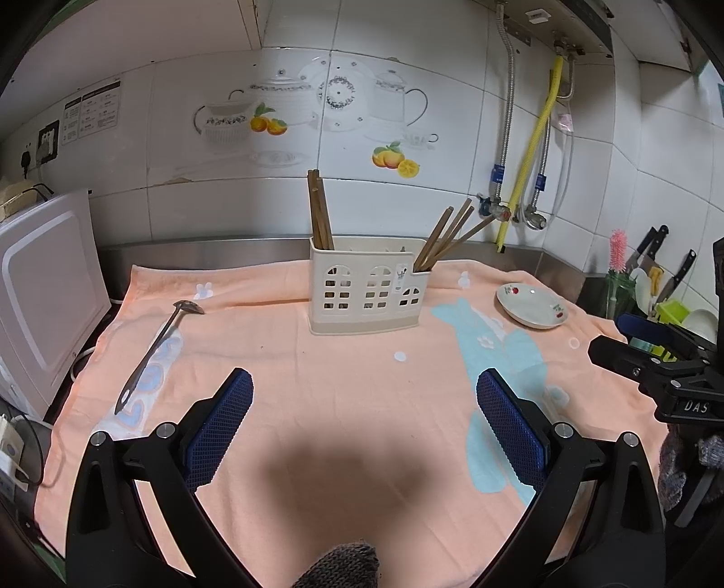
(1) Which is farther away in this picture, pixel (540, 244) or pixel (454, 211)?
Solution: pixel (540, 244)
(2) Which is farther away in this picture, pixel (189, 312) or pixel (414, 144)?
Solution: pixel (414, 144)
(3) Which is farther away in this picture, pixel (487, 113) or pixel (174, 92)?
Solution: pixel (487, 113)
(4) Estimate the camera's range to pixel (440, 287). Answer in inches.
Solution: about 24.3 inches
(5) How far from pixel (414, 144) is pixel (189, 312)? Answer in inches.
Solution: about 20.2 inches
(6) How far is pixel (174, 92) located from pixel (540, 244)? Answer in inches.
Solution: about 37.8 inches
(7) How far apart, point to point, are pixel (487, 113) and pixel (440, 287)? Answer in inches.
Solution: about 16.5 inches
